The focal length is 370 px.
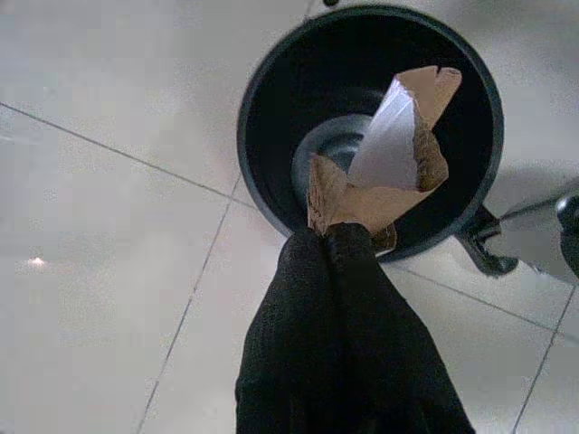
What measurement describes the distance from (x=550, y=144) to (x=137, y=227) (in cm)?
66.9

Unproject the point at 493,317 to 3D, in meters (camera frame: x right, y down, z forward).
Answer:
(0.302, 0.151, 0.548)

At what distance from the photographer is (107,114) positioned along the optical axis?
627 millimetres

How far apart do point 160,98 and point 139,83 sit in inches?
1.81

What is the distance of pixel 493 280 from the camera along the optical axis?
546 mm

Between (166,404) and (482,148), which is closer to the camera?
(482,148)

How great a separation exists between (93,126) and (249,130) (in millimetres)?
401

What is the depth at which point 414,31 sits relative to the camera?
1.173 feet

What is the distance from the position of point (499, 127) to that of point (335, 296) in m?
0.325

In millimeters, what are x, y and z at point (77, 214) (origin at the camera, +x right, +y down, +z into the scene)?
(-371, -4, 632)

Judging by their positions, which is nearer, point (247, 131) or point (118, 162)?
point (247, 131)

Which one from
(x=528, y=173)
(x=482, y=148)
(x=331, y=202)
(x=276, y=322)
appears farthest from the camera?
(x=528, y=173)

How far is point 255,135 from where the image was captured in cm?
39.2

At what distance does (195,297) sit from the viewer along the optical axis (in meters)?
0.605

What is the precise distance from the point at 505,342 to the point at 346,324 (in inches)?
23.60

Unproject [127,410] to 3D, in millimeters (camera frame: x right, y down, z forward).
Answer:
(-280, 328, 618)

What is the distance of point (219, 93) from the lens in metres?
0.603

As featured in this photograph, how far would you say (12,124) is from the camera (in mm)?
645

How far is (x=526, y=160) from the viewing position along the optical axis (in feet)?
1.812

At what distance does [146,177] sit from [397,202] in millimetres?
575

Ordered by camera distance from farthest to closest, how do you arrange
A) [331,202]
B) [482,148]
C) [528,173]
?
[528,173]
[482,148]
[331,202]

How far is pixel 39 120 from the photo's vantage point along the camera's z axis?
64.0 cm
